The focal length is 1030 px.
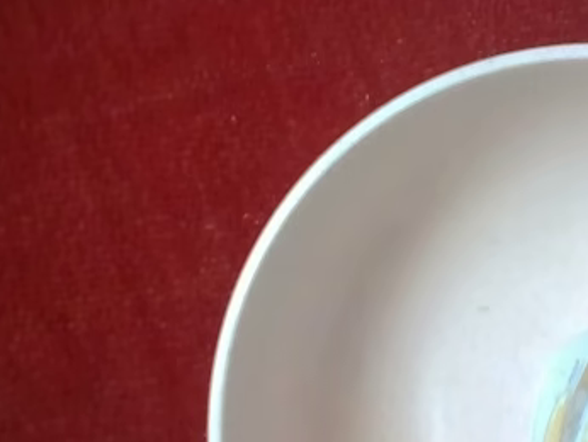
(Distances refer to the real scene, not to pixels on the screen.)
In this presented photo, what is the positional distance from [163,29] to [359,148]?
9.5 cm

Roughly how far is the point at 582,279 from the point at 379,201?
0.06 meters

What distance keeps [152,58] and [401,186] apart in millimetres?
92

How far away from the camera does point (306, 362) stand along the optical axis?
21.9cm

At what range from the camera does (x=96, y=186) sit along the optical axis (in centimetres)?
28.0

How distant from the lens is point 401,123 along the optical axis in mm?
202

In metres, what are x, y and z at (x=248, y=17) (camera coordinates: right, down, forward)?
(-0.012, -0.053, 0.272)

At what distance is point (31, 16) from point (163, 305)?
0.09 meters

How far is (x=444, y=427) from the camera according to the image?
0.24 metres

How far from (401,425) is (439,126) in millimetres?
76

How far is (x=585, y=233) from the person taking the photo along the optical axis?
237 mm

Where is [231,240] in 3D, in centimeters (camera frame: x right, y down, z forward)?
(-1.6, 0.5, 27.0)

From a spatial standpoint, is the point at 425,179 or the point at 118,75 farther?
the point at 118,75

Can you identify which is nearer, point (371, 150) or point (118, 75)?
point (371, 150)

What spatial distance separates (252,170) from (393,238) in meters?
0.06

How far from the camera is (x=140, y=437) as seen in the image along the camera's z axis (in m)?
0.27

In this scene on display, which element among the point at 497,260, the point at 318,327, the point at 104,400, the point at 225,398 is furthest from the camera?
the point at 104,400

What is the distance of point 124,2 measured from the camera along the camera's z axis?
0.28 meters

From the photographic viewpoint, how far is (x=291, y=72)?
269mm

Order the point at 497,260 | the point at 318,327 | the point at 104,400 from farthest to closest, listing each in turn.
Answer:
the point at 104,400, the point at 497,260, the point at 318,327

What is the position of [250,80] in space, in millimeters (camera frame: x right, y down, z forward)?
(-11, -37, 271)

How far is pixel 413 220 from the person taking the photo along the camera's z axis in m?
0.23

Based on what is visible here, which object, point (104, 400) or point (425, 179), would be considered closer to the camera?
point (425, 179)
